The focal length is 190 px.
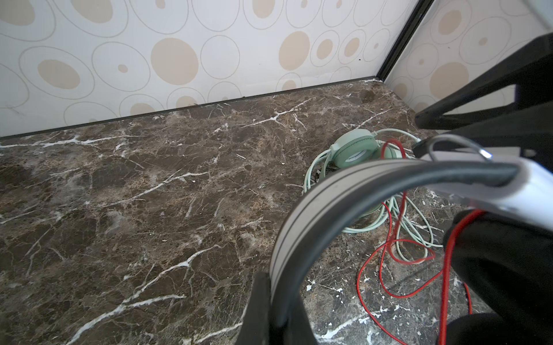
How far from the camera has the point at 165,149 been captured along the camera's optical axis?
1.471 ft

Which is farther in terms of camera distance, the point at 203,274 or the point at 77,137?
the point at 77,137

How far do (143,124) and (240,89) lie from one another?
11.05 inches

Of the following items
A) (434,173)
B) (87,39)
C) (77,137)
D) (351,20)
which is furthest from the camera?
(351,20)

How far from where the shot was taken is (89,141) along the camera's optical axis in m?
0.432

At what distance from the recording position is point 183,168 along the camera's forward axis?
428mm

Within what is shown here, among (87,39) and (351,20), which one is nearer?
(87,39)

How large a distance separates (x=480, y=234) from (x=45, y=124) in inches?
29.32

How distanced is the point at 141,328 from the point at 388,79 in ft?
3.334

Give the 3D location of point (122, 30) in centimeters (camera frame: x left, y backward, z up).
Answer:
(30.4, -38.8, 26.6)

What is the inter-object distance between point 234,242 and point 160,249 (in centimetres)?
12.6

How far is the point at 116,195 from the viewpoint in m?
0.377

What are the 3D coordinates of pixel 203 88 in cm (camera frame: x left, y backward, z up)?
(19.9, -54.7, 22.2)

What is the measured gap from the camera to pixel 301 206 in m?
0.084

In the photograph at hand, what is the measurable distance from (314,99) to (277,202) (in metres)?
0.371

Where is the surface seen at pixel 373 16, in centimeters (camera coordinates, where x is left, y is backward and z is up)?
(-30.5, -59.7, 45.1)

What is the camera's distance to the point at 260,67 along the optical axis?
0.573 meters

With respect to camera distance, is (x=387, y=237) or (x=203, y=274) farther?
(x=387, y=237)

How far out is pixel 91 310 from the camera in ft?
0.928

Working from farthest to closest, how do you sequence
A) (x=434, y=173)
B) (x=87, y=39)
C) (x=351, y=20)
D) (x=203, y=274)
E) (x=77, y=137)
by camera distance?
(x=351, y=20), (x=77, y=137), (x=87, y=39), (x=203, y=274), (x=434, y=173)

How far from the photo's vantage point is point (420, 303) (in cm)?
34.9

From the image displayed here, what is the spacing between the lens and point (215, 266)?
13.18 inches

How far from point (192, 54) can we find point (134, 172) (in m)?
0.294
